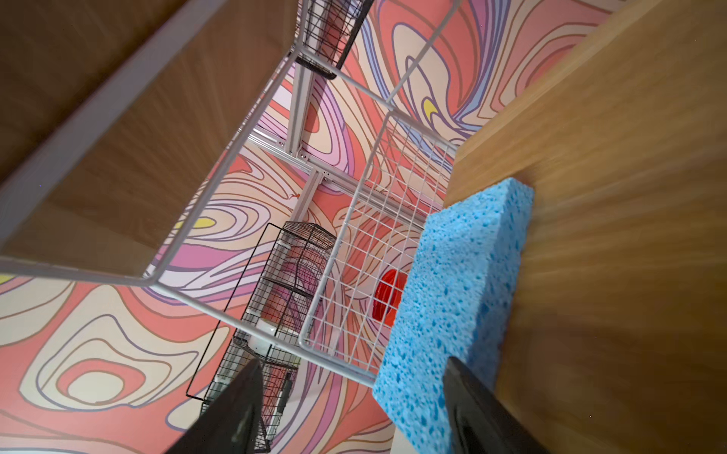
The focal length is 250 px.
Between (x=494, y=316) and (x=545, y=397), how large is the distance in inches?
1.14

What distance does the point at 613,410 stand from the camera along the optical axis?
0.217 ft

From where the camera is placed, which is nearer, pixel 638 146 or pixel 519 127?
pixel 638 146

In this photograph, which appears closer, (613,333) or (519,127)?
(613,333)

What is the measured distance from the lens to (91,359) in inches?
18.83

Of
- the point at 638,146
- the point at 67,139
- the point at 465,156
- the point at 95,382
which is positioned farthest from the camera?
the point at 95,382

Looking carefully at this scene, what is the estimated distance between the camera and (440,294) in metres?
0.14

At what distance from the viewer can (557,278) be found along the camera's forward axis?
0.09 metres

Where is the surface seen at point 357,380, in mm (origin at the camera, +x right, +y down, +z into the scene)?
(5, 89, 158)

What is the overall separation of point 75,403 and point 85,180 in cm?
64.4

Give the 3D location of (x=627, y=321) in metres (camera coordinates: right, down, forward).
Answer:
(0.077, 0.025, 0.071)

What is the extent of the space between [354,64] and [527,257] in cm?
43.1

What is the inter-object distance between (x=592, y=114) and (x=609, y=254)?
64 millimetres

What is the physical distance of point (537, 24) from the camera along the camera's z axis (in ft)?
1.00

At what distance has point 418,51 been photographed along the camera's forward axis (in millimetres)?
380

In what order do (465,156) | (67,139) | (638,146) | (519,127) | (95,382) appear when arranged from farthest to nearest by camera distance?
(95,382) > (465,156) > (519,127) > (638,146) > (67,139)

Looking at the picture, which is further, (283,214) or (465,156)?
(283,214)

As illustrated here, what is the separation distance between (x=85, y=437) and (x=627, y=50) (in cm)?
79.8

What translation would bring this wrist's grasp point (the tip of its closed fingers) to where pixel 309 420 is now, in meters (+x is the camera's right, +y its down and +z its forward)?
(-0.085, 0.349, 0.467)

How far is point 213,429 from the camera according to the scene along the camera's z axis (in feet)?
0.21

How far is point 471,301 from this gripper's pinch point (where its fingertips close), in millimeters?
60

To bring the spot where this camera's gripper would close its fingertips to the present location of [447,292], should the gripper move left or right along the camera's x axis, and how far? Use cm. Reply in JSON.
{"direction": "right", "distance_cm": 5.2}

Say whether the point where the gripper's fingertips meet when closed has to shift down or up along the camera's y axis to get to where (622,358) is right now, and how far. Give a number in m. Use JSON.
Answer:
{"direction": "up", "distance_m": 0.017}

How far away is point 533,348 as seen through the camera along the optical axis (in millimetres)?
92

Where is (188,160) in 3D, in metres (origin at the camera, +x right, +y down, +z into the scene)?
(-0.082, -0.032, 0.130)

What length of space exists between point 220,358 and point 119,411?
18.1 cm

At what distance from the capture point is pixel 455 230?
147 millimetres
